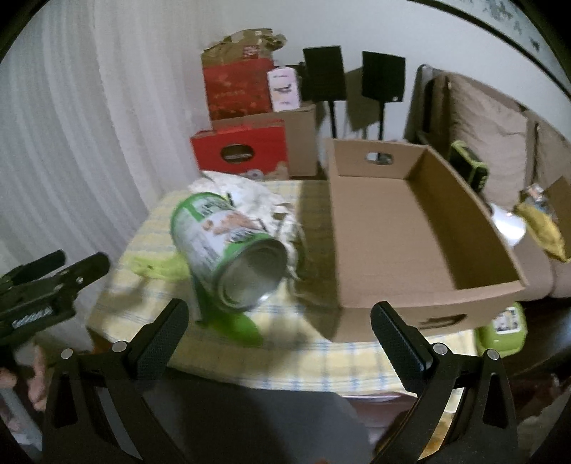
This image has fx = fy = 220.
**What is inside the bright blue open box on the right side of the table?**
The box is brown, not blue, and looks empty.

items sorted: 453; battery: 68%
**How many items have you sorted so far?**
453 items

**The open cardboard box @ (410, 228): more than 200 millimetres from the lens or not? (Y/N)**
Y

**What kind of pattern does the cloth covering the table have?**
The tablecloth has a checked pattern of crossing lines on a pale background.

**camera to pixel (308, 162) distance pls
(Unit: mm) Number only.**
777

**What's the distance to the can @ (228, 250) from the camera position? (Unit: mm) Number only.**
207

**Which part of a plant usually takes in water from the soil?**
The roots

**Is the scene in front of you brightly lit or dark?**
Brightly lit

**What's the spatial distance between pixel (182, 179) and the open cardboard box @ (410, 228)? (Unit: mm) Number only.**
598

